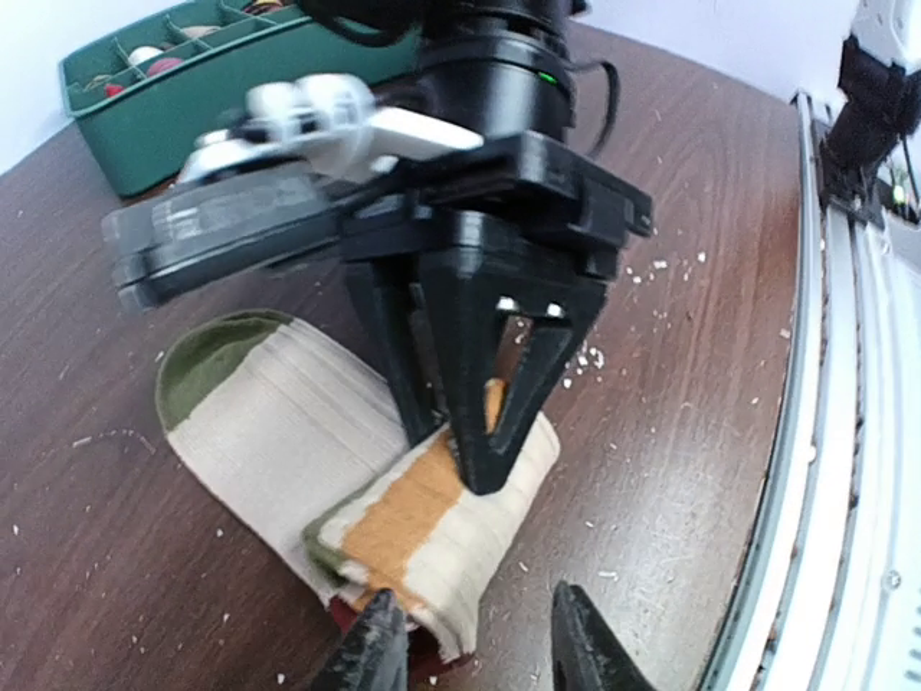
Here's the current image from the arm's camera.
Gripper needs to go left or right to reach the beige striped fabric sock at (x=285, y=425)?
left
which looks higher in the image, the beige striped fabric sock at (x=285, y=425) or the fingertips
the beige striped fabric sock at (x=285, y=425)
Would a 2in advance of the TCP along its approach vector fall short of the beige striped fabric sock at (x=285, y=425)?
yes
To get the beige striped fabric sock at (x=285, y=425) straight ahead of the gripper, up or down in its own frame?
down
